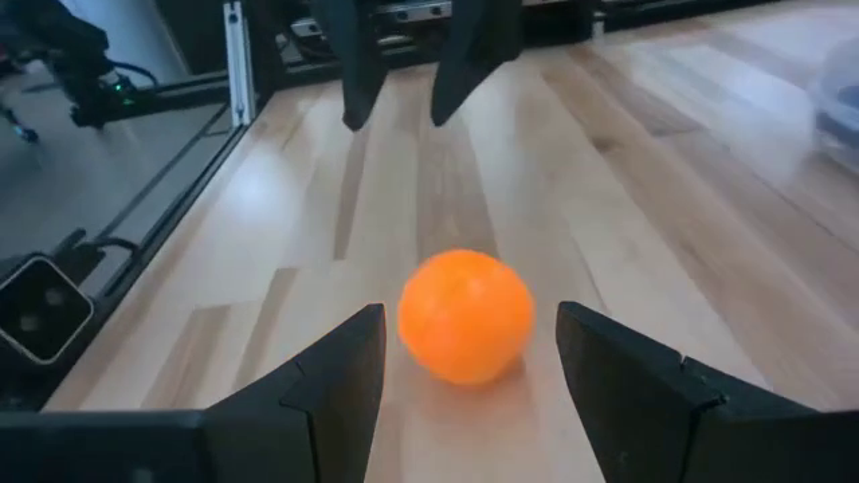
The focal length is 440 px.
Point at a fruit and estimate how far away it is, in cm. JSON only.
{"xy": [466, 315], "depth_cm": 15.3}
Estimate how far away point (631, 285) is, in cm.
20.7
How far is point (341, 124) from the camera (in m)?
0.43
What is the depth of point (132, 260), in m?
0.29
